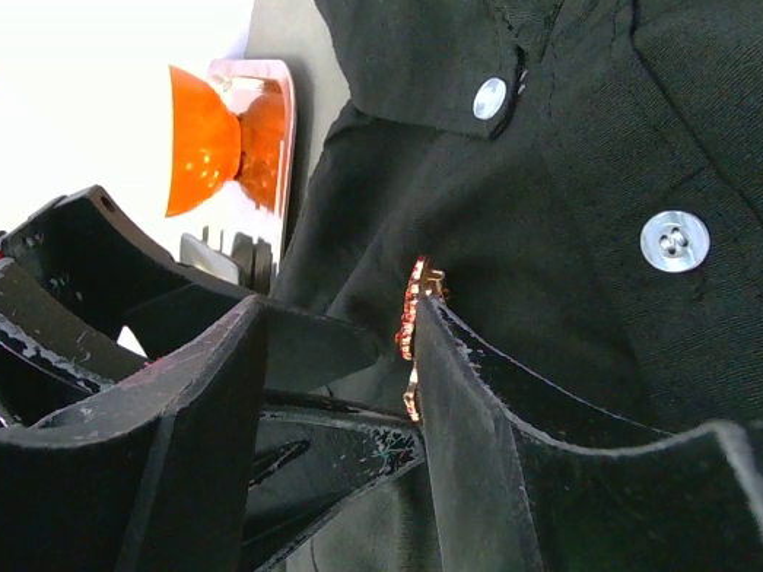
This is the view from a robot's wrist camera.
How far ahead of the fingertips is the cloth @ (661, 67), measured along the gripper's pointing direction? 0.8 cm
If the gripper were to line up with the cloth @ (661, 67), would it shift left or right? Right
